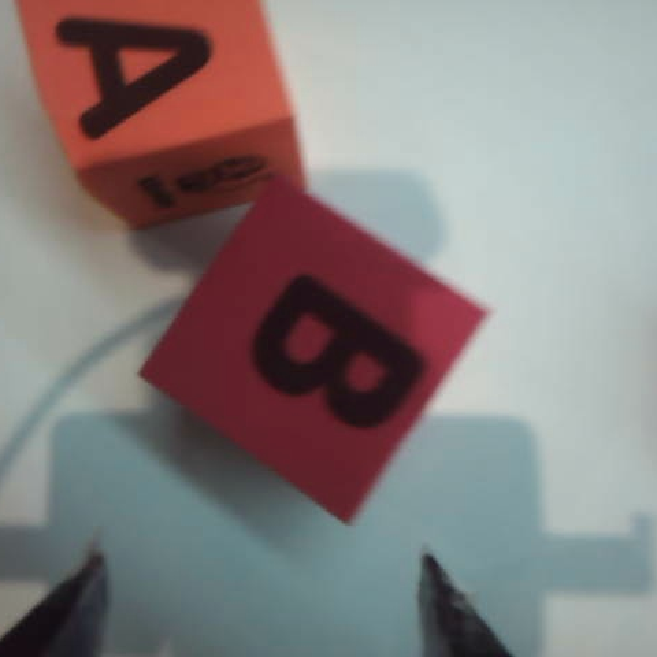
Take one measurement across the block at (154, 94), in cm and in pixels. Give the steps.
Actual size ≈ 4.7 cm
Edges: (51, 120), (277, 65)
Size in the image = √((277 − 51)² + (120 − 65)²) = 233 px
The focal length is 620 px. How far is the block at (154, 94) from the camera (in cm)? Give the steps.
Distance = focal length × actual size / size in the image = 620 × 4.7 / 233 = 12.5 cm
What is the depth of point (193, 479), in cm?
17.0
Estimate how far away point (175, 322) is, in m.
0.127
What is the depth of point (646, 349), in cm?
16.9
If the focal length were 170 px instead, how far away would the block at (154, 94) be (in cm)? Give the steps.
Distance = focal length × actual size / size in the image = 170 × 4.7 / 233 = 3.4 cm
